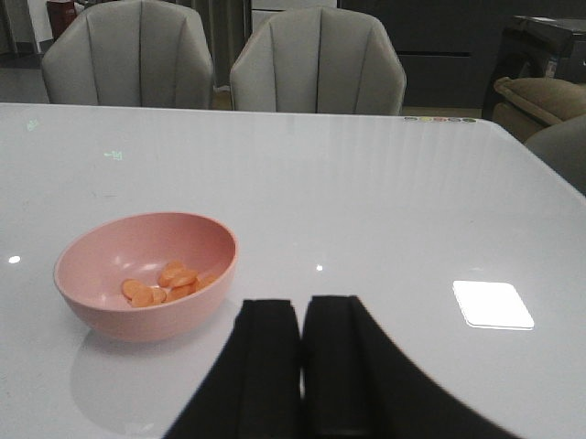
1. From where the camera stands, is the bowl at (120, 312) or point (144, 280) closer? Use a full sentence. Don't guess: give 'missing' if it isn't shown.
Between the bowl at (120, 312) and point (144, 280), the lens is nearest to the bowl at (120, 312).
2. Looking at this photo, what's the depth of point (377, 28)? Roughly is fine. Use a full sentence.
From the viewpoint of this photo, point (377, 28) is 124 centimeters away.
